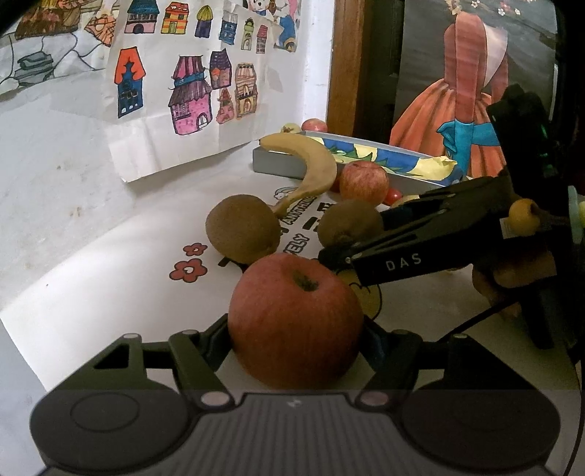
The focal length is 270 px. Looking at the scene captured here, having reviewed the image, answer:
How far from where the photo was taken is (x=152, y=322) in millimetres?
162

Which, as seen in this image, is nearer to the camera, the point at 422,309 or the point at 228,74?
the point at 422,309

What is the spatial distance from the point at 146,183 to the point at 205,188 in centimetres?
8.9

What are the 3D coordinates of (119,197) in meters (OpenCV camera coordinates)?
(-0.195, -0.063, 0.252)

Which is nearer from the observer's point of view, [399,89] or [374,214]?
[374,214]

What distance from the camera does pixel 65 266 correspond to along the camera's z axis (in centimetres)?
19.0

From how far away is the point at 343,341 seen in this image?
0.362 feet

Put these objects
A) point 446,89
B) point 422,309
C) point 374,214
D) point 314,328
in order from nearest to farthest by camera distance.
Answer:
1. point 314,328
2. point 422,309
3. point 374,214
4. point 446,89

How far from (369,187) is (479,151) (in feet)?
2.49

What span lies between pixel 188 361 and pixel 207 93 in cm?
36.6

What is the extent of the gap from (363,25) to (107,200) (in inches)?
28.23

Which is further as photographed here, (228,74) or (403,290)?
(228,74)

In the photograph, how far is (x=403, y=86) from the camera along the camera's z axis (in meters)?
0.72

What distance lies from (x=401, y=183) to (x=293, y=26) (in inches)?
18.74

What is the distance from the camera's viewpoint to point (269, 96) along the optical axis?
48.9cm

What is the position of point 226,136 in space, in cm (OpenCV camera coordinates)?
(-10.8, -18.6, 39.2)

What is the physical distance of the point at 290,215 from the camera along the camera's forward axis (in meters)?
0.30

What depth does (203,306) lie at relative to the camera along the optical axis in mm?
180

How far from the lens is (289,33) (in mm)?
465

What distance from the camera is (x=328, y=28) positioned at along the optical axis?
20.93 inches

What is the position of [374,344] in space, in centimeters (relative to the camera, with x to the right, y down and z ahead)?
(3.4, 3.9, 10.9)

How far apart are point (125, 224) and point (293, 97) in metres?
0.53

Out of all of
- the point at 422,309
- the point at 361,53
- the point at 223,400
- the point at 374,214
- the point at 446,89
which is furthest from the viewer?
the point at 446,89
